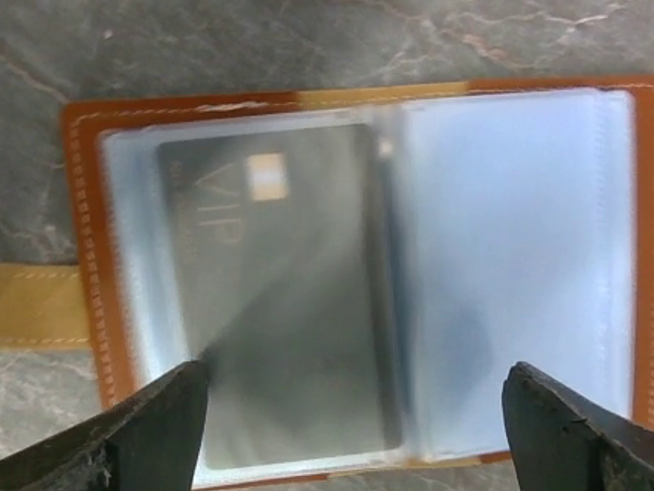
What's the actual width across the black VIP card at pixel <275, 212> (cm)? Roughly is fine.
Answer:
5 centimeters wide.
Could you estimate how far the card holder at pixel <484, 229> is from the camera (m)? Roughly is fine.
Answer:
Approximately 0.16 meters.
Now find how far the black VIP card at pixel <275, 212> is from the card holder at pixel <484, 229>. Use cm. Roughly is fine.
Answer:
5 centimeters
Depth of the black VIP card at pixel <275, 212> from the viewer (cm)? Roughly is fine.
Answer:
The camera is 15 centimeters from the black VIP card at pixel <275, 212>.
